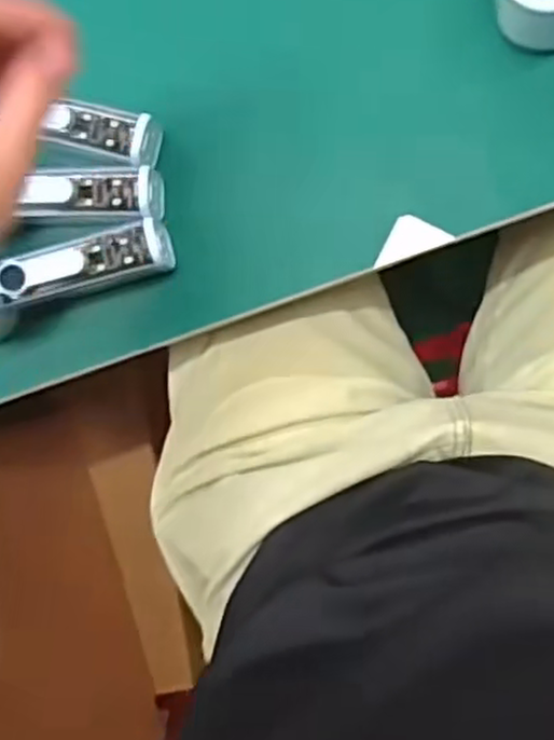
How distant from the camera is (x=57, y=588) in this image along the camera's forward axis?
876 millimetres

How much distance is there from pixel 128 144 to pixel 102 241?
5.7 centimetres

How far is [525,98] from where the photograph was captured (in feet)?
1.500

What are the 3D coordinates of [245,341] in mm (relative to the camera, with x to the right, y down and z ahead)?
(-21, -20, 529)

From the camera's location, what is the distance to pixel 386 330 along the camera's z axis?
0.550 m

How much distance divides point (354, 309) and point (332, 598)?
203 millimetres

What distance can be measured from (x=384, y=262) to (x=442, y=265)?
0.762m

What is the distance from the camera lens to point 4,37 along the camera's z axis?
0.980 feet

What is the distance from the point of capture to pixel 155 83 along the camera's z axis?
0.526 meters

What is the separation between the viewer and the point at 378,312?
55.0cm

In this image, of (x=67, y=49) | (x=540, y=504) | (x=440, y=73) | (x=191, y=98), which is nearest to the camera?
(x=67, y=49)

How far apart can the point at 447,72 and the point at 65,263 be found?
268 mm

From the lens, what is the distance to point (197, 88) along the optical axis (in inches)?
20.88

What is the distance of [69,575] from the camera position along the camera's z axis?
0.882 m

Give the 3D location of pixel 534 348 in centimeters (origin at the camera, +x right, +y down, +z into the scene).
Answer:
(18.9, -1.6, 55.5)

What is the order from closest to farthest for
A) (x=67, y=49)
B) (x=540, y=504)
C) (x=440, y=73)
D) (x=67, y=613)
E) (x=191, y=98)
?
(x=67, y=49), (x=540, y=504), (x=440, y=73), (x=191, y=98), (x=67, y=613)

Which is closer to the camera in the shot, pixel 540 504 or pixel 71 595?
pixel 540 504

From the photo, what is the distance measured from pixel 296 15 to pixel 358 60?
0.051 m

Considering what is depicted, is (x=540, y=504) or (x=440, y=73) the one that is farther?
(x=440, y=73)

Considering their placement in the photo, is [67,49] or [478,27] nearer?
[67,49]

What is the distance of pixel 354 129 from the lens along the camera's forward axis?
1.715ft

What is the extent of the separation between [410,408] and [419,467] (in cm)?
7.7

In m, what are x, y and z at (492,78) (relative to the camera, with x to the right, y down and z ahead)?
(0.135, -0.183, 0.465)
